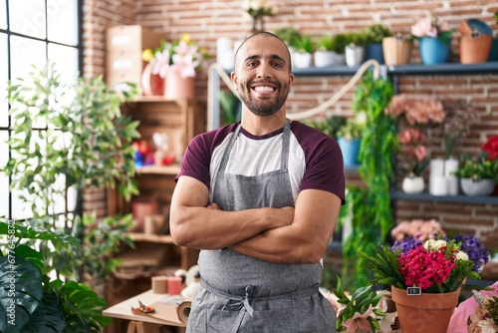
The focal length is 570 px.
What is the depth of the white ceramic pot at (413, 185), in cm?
414.1
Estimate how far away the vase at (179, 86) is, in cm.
471.5
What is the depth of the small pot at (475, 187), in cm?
395.7
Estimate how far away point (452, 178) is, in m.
4.08
